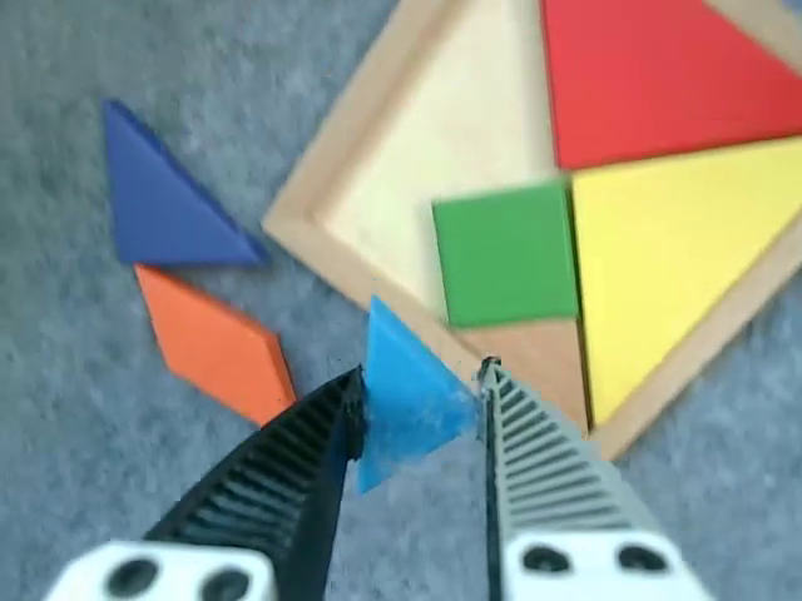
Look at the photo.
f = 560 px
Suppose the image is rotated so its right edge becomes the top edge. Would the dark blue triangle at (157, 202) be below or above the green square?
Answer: below
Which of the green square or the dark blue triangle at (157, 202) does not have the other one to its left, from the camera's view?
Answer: the dark blue triangle
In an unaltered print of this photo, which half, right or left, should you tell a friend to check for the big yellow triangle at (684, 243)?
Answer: right
